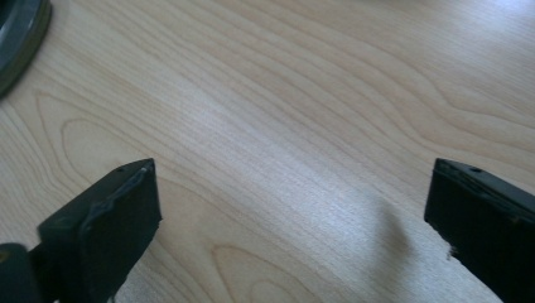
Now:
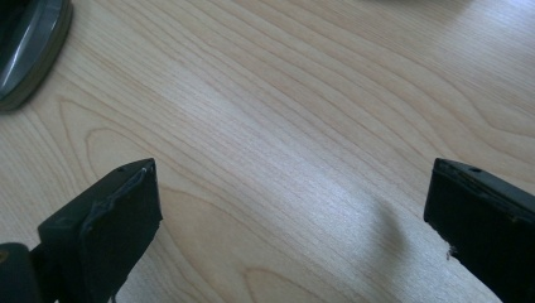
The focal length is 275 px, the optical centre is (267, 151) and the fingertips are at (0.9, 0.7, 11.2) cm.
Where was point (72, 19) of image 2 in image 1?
[51, 18]
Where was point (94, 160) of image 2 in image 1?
[68, 149]
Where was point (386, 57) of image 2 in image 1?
[375, 56]
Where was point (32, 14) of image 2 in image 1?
[7, 14]
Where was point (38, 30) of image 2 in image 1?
[14, 29]
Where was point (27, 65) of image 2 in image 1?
[2, 61]
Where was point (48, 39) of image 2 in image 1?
[25, 37]
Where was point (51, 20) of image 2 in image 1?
[27, 20]
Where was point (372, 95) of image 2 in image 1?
[364, 96]
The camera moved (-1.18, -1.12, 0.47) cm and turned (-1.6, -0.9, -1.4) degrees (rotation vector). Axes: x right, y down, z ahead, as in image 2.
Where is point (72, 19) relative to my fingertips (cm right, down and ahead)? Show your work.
Same point in image 1: (51, 18)
Lens distortion: small
Corrected for the turn = (51, 18) rotated by (1.6, 0.9, 1.4) degrees = (58, 5)
Disparity in x = 58 - 72 = -14 px
Pixels from centre = 58 - 267 = -209 px
Depth = (focal length * move right - pixels from centre * move ahead) / disparity = (275 * (-1.18) - (-209) * 0.47) / (-14) = (-324.5 - (-98.23)) / (-14) = -226.27 / (-14) = 16.2 cm
Right of the camera = (x - centre x) * depth / focal length = (72 - 267) * 16.2 / 275 = -11.5 cm
Down from the camera = (y - centre y) * depth / focal length = (19 - 151) * 16.2 / 275 = -7.8 cm
From the fingertips = (right, down, depth) - fingertips = (-11.5, -7.8, 16.2) - (0.9, 0.7, 11.2) = (-12.4, -8.5, 5.0) cm
Between the fingers? no
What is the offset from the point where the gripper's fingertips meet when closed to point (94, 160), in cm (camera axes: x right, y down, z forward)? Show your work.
Same point in image 1: (68, 149)
Lens distortion: small
Corrected for the turn = (68, 149) rotated by (1.6, 0.9, 1.4) degrees = (75, 137)
Disparity in y = 137 - 160 = -23 px
Pixels from centre = 137 - 151 = -14 px
Depth = (focal length * move down - pixels from centre * move ahead) / disparity = (275 * (-1.12) - (-14) * 0.47) / (-23) = (-308 - (-6.58)) / (-23) = -301.42 / (-23) = 13.1 cm
Right of the camera = (x - centre x) * depth / focal length = (94 - 267) * 13.1 / 275 = -8.2 cm
Down from the camera = (y - centre y) * depth / focal length = (160 - 151) * 13.1 / 275 = 0.4 cm
From the fingertips = (right, down, depth) - fingertips = (-8.2, 0.4, 13.1) - (0.9, 0.7, 11.2) = (-9.1, -0.3, 1.9) cm
Between the fingers? no
